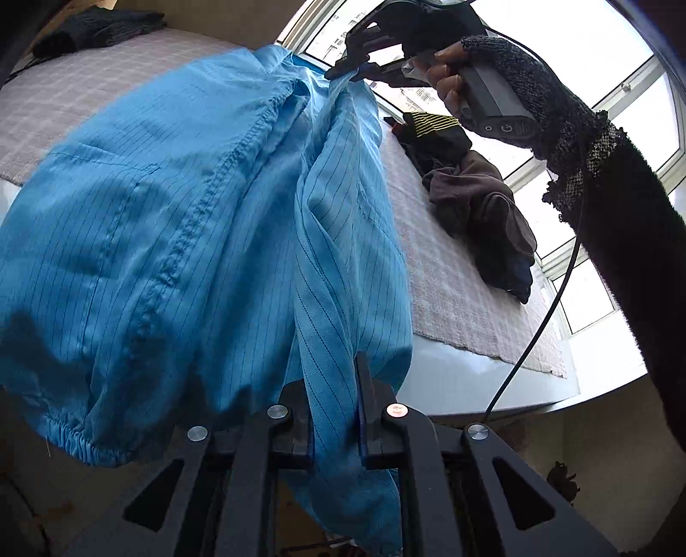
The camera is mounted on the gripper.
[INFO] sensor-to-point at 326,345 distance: 9.8 cm.
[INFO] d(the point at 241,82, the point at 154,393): 30.8 cm.
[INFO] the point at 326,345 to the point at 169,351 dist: 6.6 cm.
